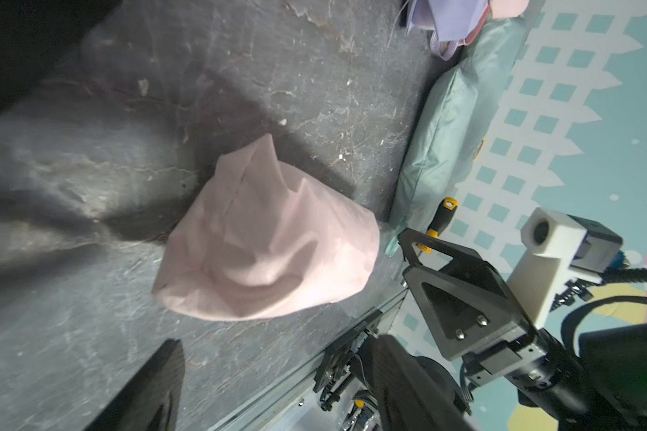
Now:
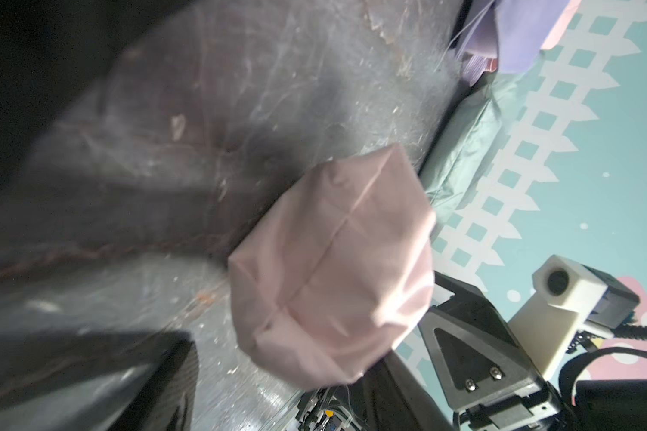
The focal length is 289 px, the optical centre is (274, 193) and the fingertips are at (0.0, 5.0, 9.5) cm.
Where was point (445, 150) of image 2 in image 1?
[426, 121]
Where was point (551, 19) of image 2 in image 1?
out of view
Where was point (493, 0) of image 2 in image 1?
out of view
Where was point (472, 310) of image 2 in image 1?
[469, 271]
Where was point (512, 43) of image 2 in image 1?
[446, 14]
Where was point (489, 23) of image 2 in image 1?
out of view
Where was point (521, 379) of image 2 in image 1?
[505, 323]
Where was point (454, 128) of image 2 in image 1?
[432, 100]
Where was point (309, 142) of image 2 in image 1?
[256, 105]
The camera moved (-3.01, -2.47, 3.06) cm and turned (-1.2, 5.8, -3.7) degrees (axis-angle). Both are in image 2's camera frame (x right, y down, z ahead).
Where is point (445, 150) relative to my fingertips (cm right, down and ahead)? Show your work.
Same point in image 1: (426, 121)
Lens distortion: small
With the camera's turn undone = (426, 121) rotated by (1.2, -5.8, 3.7) degrees = (395, 127)
Shift in x = 395 - 445 = -50 px
Pixels from centre = 395 - 274 = 121 px
Depth = (focal length * move right - pixels from centre * move ahead) / shift = (289 * (-3.01) - 121 * 3.06) / (-50) = (-869.89 - 370.26) / (-50) = -1240.15 / (-50) = 24.8 cm
Right of the camera ≈ 14.7 cm
Down from the camera ≈ -3.5 cm
Offset = (right, down, depth) - fingertips = (14.7, -3.5, 24.8) - (0.0, 5.0, 9.5) = (14.7, -8.5, 15.3) cm
Would the fingertips close on that exact spot? no
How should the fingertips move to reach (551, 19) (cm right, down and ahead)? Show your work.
Same point in image 1: out of view, so can't triangulate
Estimated depth ≈ 13.8 cm
Right of the camera ≈ 13.3 cm
Down from the camera ≈ -7.8 cm
Offset = (right, down, depth) - fingertips = (13.3, -7.8, 13.8) - (0.0, 5.0, 9.5) = (13.3, -12.8, 4.3) cm
Would the fingertips close on that exact spot? no
